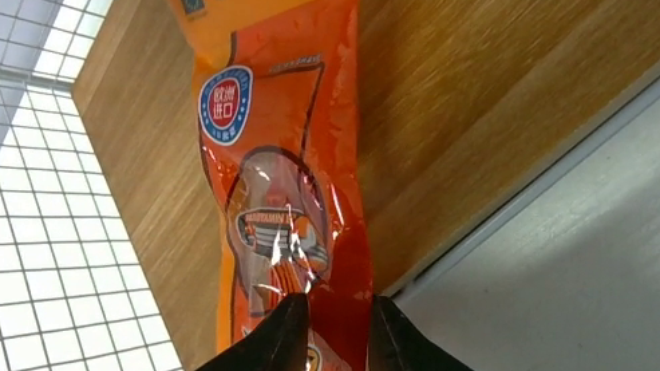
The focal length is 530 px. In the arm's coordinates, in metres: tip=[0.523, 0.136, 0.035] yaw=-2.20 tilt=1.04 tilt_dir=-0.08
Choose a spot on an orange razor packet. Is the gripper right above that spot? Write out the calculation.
Orange razor packet: at (265, 0)
Spot straight below the gripper: (328, 299)
Offset right in the image ≈ -0.025 m
Offset up in the image ≈ 0.089 m
Image right, in the arm's axes = (cos(yaw), sin(yaw)) = (cos(-2.20), sin(-2.20)) = (-0.589, -0.808)
Image up, in the arm's axes = (-sin(yaw), cos(yaw)) = (0.808, -0.589)
Move = offset right × image right + offset up × image up = -0.025 × (-0.589, -0.808) + 0.089 × (0.808, -0.589) = (0.087, -0.032) m
Target = tip + move = (0.523, 0.136) + (0.087, -0.032) = (0.610, 0.104) m
Distance to move = √(0.087² + (-0.032)²) = 0.093 m
Lined up (within 0.02 m)? 0.093 ≥ 0.02, so no
